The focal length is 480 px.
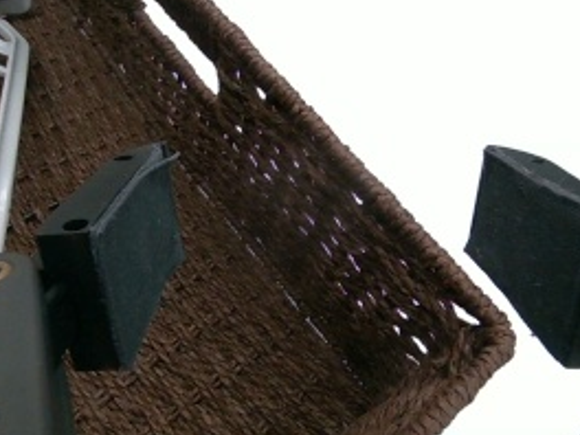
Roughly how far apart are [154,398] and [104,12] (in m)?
0.230

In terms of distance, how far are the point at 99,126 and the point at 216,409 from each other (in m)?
0.182

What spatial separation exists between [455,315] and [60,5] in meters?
0.341

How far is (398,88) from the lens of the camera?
35.5cm

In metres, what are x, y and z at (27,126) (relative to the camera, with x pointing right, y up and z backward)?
(-0.156, 0.054, -0.285)

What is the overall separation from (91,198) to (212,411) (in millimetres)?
165

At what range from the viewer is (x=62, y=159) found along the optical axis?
10.92 inches

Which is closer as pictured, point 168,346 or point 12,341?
point 12,341

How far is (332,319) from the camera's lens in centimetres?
23.0

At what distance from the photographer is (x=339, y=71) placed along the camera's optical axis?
1.168 ft

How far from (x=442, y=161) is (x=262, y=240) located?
0.485 feet

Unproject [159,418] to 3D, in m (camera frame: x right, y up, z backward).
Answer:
(-0.060, -0.092, -0.217)

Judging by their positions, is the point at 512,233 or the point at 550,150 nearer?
the point at 512,233

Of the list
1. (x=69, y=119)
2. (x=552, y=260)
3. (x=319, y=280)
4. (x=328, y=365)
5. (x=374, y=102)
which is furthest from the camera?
(x=374, y=102)

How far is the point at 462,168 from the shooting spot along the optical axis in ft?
1.070

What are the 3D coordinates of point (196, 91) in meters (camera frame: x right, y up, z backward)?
(-0.047, 0.064, -0.243)

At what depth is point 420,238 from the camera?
0.148 meters

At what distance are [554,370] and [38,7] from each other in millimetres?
407

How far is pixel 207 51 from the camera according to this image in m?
0.203

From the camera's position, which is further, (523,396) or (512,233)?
(523,396)

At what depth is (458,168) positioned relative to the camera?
326 millimetres

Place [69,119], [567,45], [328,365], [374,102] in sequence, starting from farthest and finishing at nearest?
[567,45]
[374,102]
[69,119]
[328,365]

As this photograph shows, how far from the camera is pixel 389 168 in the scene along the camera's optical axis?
1.037ft
